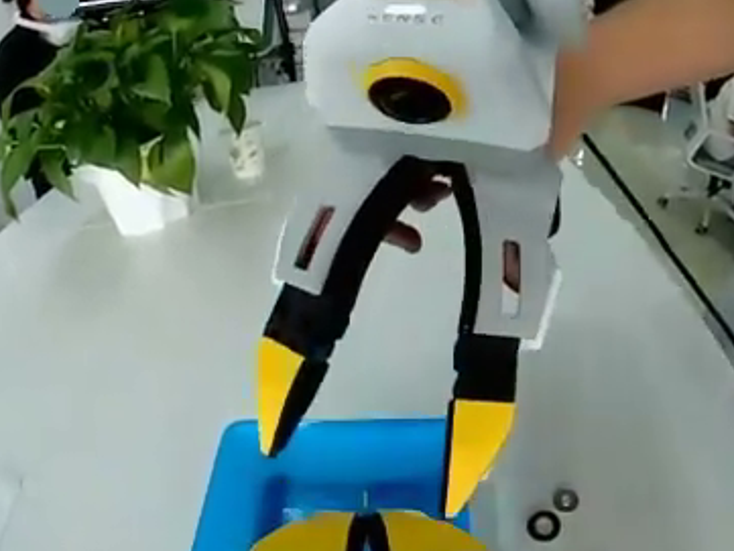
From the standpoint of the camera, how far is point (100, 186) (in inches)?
19.71

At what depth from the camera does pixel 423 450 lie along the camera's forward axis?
0.668 ft

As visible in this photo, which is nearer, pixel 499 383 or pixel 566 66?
pixel 499 383

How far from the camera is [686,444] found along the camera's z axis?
20.9cm

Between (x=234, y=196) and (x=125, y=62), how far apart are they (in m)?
0.27

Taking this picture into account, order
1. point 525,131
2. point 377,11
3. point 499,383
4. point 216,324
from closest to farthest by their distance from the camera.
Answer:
point 377,11 → point 525,131 → point 499,383 → point 216,324

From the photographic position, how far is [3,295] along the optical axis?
1.550ft

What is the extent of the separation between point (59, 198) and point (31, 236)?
21.2 cm

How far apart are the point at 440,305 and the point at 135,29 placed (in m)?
0.48

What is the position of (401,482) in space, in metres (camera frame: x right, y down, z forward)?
(0.020, 0.116, 0.221)

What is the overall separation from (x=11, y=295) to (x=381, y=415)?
0.57 m

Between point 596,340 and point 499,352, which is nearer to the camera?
point 499,352

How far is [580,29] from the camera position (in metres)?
0.10

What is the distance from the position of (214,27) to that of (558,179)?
0.47 metres

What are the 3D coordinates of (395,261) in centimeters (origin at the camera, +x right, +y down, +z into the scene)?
(2.7, -1.4, 41.5)

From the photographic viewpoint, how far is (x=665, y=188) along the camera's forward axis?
2.28 metres

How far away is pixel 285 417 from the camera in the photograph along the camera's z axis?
0.16 meters

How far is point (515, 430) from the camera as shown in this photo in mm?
245

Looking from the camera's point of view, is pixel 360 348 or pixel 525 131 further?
pixel 360 348

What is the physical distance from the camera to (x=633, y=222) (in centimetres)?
198.1

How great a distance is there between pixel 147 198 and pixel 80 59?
213 millimetres

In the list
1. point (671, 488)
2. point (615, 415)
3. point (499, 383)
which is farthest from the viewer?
point (615, 415)

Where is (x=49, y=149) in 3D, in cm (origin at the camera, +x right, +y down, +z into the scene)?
(-36.1, -15.6, 38.0)
